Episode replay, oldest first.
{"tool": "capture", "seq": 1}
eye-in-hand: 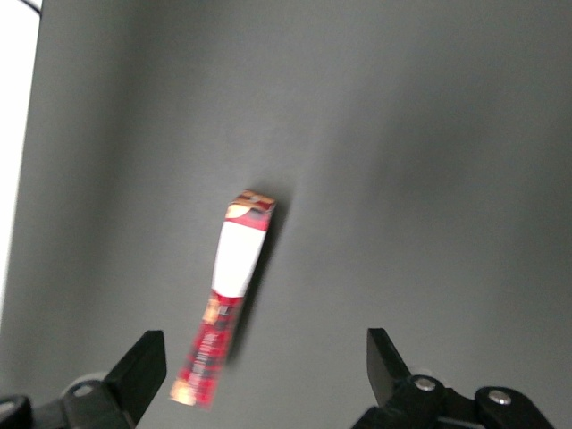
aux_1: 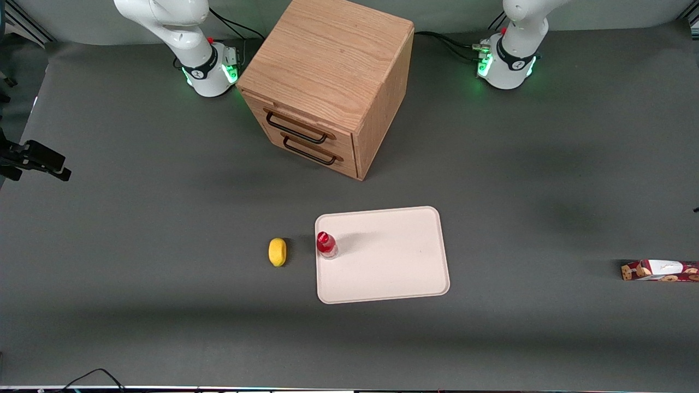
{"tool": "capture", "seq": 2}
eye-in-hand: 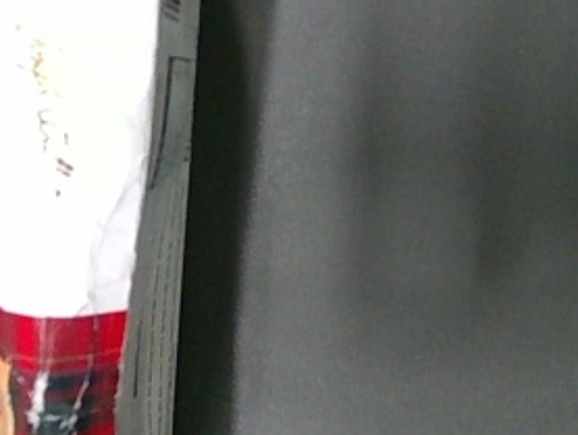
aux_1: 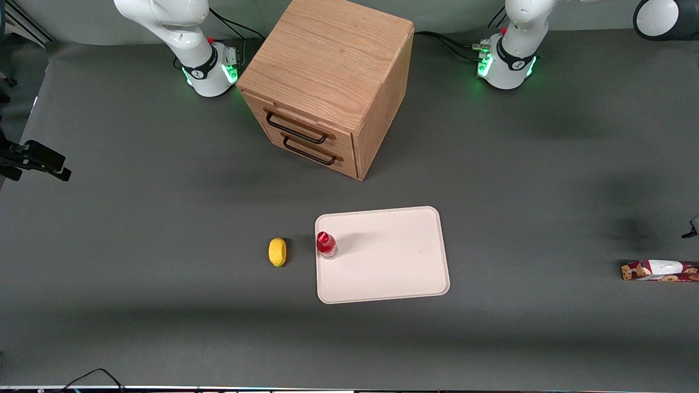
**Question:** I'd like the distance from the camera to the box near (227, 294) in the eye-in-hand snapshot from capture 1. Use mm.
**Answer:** 364 millimetres.

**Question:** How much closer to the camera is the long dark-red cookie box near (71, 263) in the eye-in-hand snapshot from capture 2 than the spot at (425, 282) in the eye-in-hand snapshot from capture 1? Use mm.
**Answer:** 266 millimetres.

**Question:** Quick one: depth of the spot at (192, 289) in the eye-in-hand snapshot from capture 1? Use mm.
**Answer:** 447 millimetres.

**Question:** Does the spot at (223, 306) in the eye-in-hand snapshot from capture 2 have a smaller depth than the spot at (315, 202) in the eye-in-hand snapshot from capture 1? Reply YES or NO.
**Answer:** YES.

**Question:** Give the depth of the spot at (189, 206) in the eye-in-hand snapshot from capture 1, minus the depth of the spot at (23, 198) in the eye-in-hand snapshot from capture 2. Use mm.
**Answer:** 277 millimetres.

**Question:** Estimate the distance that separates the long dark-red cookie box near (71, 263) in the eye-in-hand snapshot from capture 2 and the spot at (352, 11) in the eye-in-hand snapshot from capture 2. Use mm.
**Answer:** 112 millimetres.

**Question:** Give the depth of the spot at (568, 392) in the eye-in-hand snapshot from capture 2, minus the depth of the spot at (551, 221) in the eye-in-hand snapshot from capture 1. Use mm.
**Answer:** -151 millimetres.

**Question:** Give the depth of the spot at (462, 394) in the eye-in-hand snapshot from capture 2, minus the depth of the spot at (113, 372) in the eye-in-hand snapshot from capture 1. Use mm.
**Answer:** 127 millimetres.

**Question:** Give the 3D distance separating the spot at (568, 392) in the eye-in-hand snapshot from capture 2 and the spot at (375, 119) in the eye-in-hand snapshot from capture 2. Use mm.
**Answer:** 99 millimetres.

